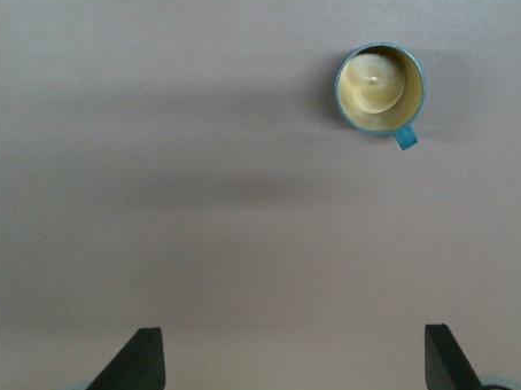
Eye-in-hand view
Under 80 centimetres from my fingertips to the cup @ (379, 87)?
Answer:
Yes
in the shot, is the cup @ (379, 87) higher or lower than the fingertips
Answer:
Higher
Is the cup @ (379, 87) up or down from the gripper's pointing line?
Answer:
Up
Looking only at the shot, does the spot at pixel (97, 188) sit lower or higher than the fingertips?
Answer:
Higher
